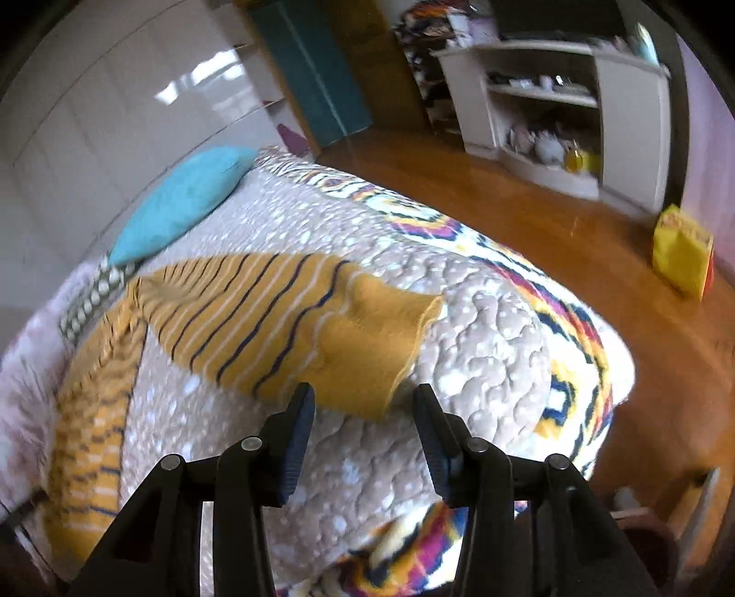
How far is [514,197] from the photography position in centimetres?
105.4

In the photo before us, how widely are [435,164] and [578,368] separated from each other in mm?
1719

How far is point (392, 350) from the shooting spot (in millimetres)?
140

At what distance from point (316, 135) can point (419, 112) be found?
120.2cm

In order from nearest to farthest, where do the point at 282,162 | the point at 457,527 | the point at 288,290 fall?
the point at 457,527, the point at 288,290, the point at 282,162

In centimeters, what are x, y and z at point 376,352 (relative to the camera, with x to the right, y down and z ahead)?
(0.7, 2.0, 14.3)

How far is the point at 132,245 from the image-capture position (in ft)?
1.52

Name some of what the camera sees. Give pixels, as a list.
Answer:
- yellow box (682, 250)

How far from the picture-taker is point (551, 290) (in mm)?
168

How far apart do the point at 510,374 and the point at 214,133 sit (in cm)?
234.0

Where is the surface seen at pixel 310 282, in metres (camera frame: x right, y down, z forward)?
(-0.039, -0.023, 0.203)

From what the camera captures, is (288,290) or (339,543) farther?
(288,290)

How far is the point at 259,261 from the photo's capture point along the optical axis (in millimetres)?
261

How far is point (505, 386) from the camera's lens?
122 mm

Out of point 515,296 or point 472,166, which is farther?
point 472,166

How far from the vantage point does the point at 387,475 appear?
113 mm

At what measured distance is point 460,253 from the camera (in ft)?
0.66

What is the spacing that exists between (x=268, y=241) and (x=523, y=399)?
0.942 feet
